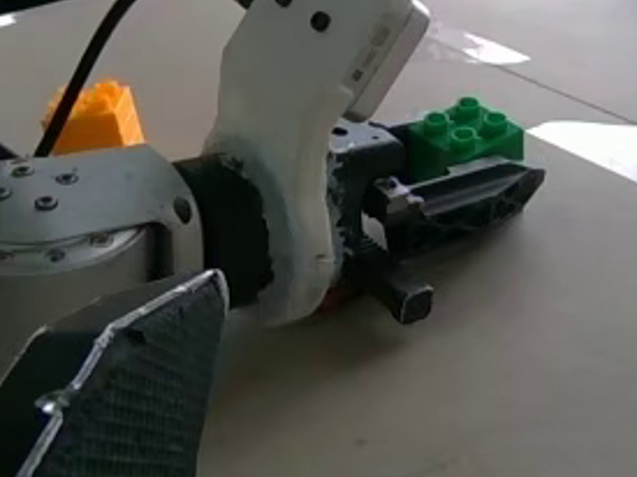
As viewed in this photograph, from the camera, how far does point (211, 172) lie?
0.889 feet

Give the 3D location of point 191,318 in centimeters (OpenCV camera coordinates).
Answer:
(-1.3, 0.8, 9.6)

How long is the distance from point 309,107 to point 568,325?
0.105 metres

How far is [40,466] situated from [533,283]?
25.2 cm

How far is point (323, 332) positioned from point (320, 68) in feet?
0.285

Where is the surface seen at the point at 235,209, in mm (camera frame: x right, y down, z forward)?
(-23, -8, 270)

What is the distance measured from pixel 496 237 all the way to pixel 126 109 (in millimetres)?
178

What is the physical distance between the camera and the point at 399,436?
254 millimetres

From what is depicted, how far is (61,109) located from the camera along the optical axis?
34.0 centimetres

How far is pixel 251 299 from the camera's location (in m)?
0.283

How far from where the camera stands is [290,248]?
274mm

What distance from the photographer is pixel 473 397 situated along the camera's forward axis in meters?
0.262

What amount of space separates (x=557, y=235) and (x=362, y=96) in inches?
4.01

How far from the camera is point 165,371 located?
0.089m

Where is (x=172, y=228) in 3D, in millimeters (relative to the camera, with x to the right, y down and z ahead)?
(-38, -3, 253)

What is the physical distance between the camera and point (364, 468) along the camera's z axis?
9.73 inches

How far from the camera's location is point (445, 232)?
324mm

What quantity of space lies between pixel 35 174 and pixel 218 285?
0.524 feet
